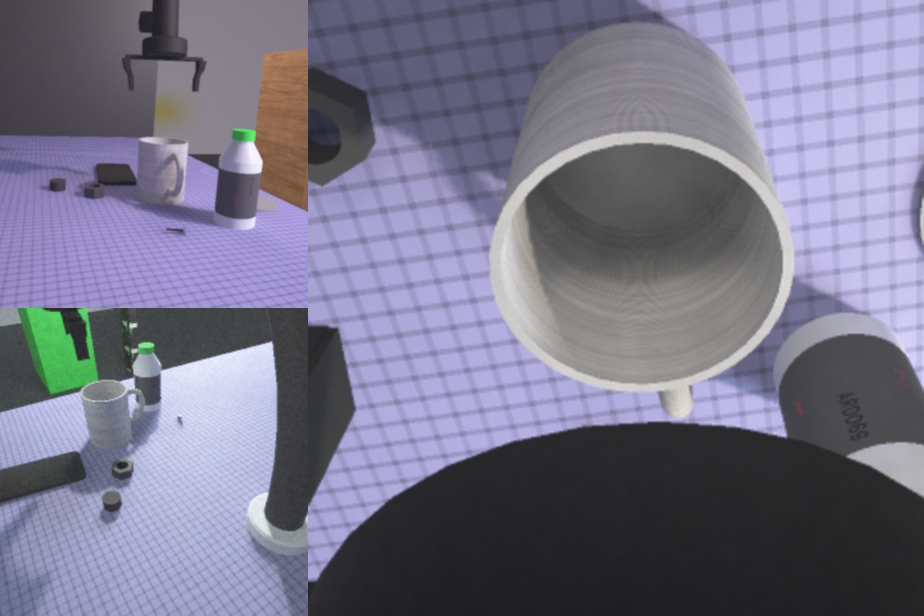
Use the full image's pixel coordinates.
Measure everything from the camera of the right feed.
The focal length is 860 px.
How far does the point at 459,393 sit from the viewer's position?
1.226 ft

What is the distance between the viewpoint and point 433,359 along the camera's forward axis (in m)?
0.364

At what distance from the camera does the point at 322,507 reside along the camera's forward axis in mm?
412

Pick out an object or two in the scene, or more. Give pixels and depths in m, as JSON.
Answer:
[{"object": "mug", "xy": [640, 220], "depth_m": 0.322}, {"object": "bottle", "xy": [869, 409], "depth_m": 0.300}]

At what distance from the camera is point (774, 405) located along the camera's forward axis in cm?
37.7

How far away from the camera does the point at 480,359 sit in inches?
14.31

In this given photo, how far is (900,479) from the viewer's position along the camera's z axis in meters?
0.273

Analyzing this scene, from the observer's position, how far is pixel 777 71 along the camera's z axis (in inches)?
11.54

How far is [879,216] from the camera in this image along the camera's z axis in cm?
32.4

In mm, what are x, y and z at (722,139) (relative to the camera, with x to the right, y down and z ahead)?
(27, -42, 213)

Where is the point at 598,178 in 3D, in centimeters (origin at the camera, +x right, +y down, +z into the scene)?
(-0.6, -4.8, 31.2)
